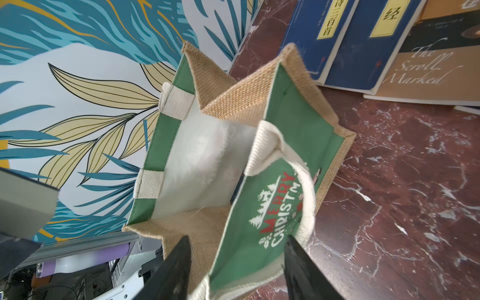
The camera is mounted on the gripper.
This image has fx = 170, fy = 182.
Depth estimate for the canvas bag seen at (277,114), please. 13.7 cm
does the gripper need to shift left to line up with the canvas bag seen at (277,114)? no
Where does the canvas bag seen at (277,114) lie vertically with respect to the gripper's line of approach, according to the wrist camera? up by 4.9 cm
